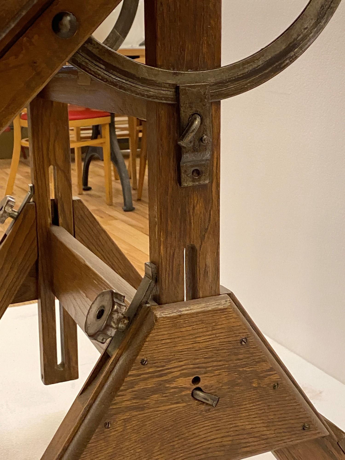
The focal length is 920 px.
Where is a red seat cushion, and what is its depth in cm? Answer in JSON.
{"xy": [79, 113], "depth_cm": 381.9}
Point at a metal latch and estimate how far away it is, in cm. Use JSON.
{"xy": [195, 134], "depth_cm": 117.9}
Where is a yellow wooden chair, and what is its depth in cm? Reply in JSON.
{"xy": [75, 143], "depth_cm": 391.3}
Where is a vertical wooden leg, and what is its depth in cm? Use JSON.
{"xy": [60, 157], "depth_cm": 172.2}
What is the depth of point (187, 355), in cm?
120.5
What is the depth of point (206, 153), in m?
1.189
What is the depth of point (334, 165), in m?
1.793
